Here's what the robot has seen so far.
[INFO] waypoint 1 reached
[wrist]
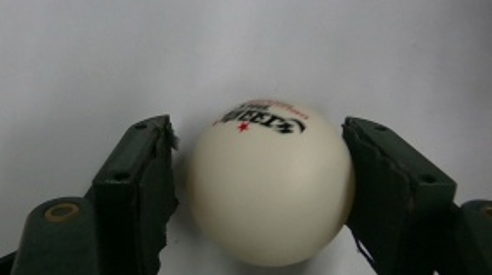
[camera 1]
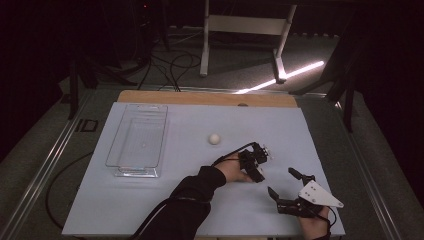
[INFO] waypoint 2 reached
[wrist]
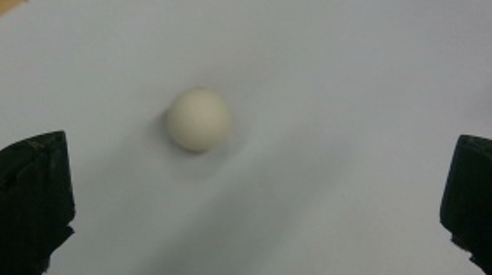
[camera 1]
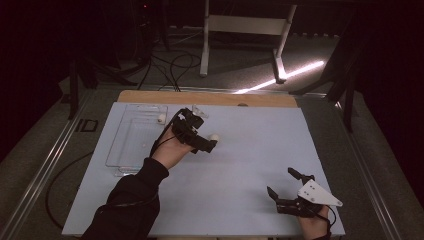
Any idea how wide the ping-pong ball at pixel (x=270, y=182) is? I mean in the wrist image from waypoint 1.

33 millimetres.

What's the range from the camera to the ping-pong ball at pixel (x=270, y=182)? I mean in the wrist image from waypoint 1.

68 millimetres.

